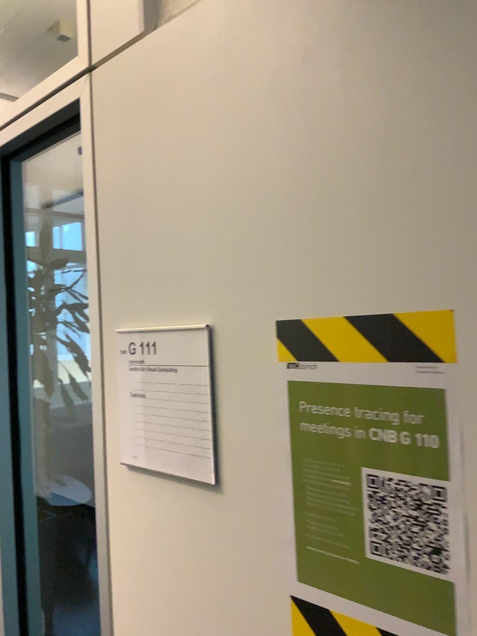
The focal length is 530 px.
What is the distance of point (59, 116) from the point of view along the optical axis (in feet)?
3.38

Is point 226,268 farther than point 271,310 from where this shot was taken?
Yes

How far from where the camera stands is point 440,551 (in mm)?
502

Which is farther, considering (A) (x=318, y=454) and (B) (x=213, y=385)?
(B) (x=213, y=385)

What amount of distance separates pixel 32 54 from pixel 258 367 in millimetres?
2435

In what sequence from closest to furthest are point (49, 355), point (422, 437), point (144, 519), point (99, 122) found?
point (422, 437) → point (144, 519) → point (99, 122) → point (49, 355)

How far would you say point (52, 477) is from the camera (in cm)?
275

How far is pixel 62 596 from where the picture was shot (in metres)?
3.47

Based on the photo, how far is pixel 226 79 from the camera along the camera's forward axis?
684mm

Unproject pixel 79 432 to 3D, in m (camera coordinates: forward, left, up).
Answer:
(2.79, 0.83, -0.64)

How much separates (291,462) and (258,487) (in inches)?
2.6

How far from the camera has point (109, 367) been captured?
0.88 m

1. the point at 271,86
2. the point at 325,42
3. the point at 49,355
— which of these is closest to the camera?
the point at 325,42

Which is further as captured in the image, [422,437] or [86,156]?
[86,156]

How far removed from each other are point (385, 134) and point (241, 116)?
205 mm

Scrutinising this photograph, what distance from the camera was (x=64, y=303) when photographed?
287cm

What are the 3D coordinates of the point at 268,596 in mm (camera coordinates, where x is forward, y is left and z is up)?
(648, -38, -347)

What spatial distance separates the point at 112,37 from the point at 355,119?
19.9 inches

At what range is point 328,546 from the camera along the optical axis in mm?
586

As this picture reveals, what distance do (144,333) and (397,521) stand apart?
444 millimetres

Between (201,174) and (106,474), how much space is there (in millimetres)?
519

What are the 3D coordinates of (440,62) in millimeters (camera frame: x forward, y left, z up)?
(496, -189, 232)

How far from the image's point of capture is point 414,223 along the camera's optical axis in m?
0.51
